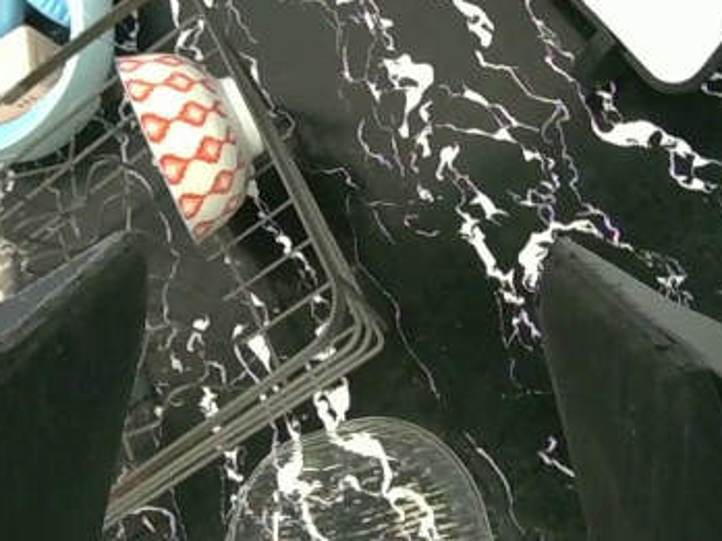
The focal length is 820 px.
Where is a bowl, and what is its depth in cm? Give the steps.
Pixel: (200, 129)
Edge pixels: (164, 54), (236, 211)
Span in pixels = sqrt((236 - 164)^2 + (211 - 54)^2) = 173 px
True span ≈ 9.4 cm
Depth = focal length * true span / span in pixels = 820 * 9.4 / 173 = 44.6 cm
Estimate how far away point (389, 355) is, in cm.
45.1
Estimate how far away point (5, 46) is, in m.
0.613
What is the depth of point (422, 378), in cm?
43.8
